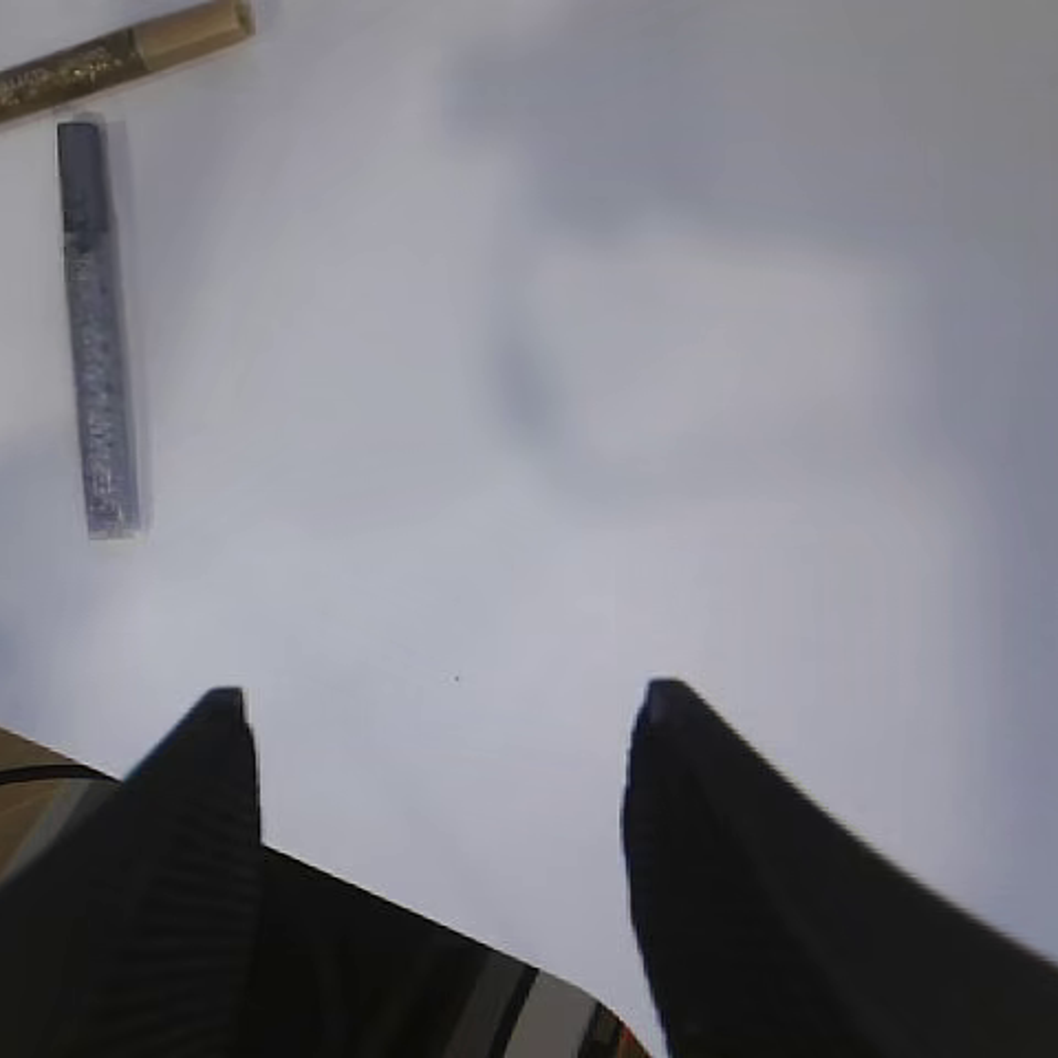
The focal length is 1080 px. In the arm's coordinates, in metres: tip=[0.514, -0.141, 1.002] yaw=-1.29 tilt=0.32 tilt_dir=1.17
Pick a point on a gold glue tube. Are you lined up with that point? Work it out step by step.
Gold glue tube: pixel (69, 76)
Where the gripper would land: (601, 420)
Error right in the image ≈ -0.165 m
Error up in the image ≈ 0.101 m
Image right, in the arm's axes = (cos(yaw), sin(yaw)) = (cos(-1.29), sin(-1.29)) = (0.277, -0.961)
Image up, in the arm's axes = (-sin(yaw), cos(yaw)) = (0.961, 0.277)
Move = error right × image right + error up × image up = -0.165 × (0.277, -0.961) + 0.101 × (0.961, 0.277) = (0.051, 0.187) m
New position = tip + move = (0.514, -0.141) + (0.051, 0.187) = (0.565, 0.046) m
Length of the move = √(0.051² + 0.187²) = 0.194 m
Lined up (within 0.02 m)? 0.194 ≥ 0.02, so no
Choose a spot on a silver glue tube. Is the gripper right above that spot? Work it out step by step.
Silver glue tube: pixel (100, 329)
Where the gripper would land: (601, 420)
Error right in the image ≈ -0.158 m
Error up in the image ≈ 0.024 m
Image right, in the arm's axes = (cos(yaw), sin(yaw)) = (cos(-1.29), sin(-1.29)) = (0.277, -0.961)
Image up, in the arm's axes = (-sin(yaw), cos(yaw)) = (0.961, 0.277)
Move = error right × image right + error up × image up = -0.158 × (0.277, -0.961) + 0.024 × (0.961, 0.277) = (-0.021, 0.158) m
New position = tip + move = (0.514, -0.141) + (-0.021, 0.158) = (0.493, 0.017) m
Length of the move = √((-0.021)² + 0.158²) = 0.159 m
Lined up (within 0.02 m)? 0.159 ≥ 0.02, so no
